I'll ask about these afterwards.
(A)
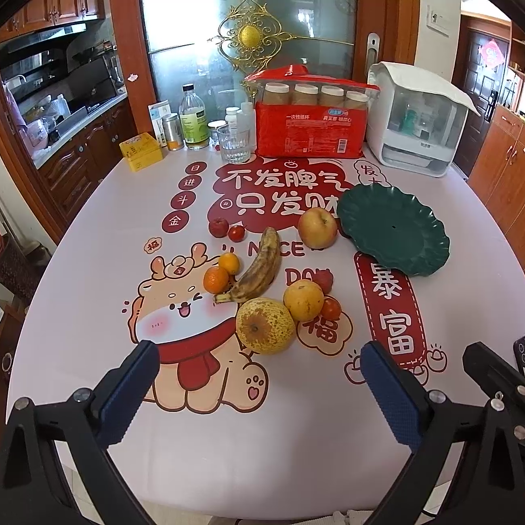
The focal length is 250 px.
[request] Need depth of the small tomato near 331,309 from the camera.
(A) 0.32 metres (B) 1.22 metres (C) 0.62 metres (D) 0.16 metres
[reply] A
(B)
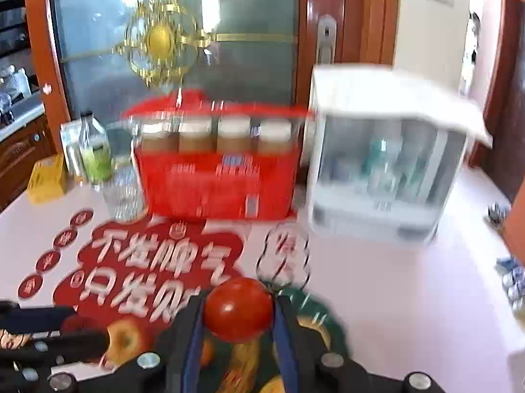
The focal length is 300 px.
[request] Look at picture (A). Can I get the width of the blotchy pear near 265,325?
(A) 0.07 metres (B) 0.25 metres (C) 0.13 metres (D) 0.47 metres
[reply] A
